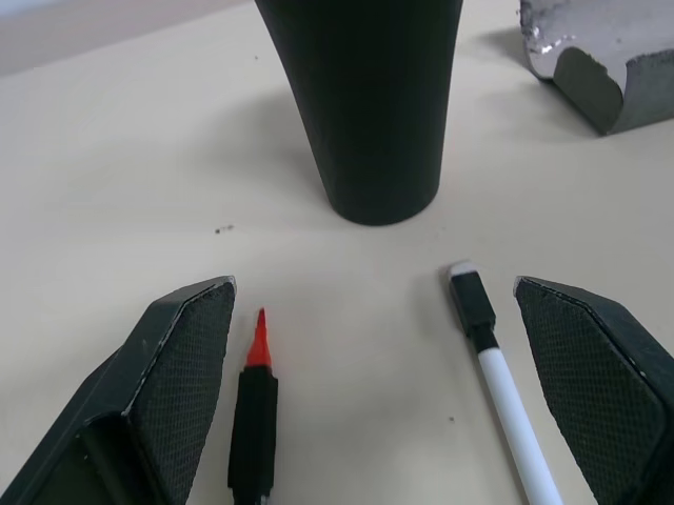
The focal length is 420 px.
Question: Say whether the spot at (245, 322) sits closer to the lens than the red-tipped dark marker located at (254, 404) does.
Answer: No

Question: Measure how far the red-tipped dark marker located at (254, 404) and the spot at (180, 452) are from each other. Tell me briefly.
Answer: Somewhere around 81 mm.

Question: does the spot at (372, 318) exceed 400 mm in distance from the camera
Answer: No

